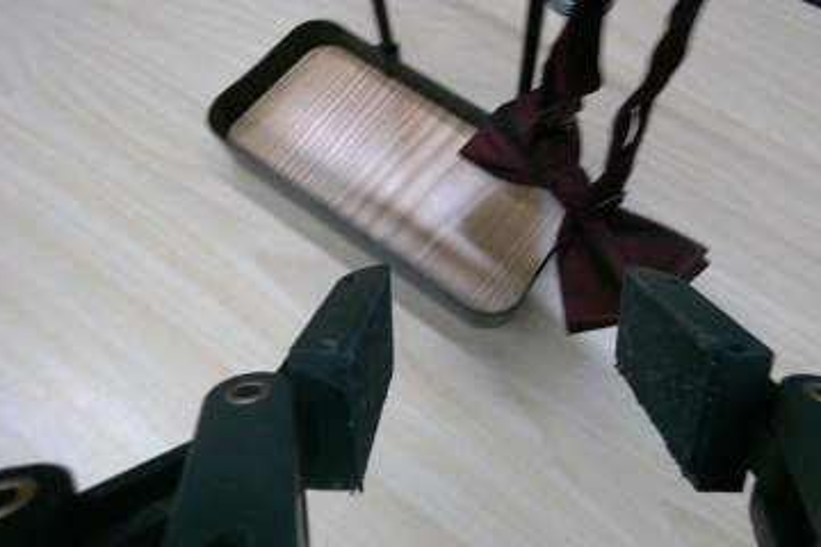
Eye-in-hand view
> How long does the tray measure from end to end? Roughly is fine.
about 20 centimeters
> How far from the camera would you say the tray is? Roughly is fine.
about 29 centimeters
